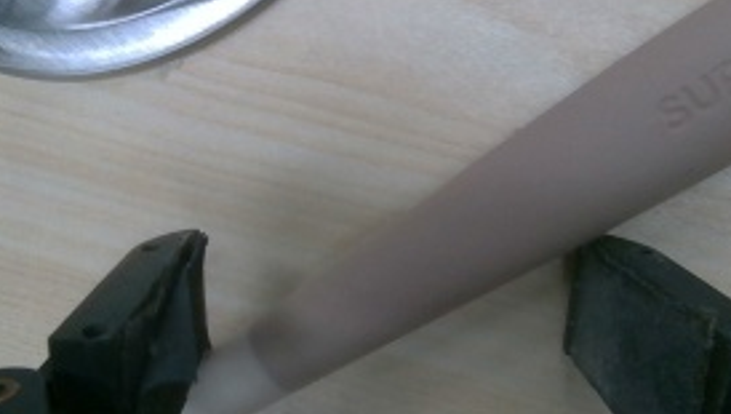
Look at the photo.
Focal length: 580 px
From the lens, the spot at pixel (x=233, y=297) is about 4.8 in away.
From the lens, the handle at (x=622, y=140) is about 3.8 in away.
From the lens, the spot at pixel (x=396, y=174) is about 4.5 in away.
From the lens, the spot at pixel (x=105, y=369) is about 2.5 in away.
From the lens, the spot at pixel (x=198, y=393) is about 3.7 in away.
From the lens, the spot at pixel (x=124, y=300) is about 2.8 in away.
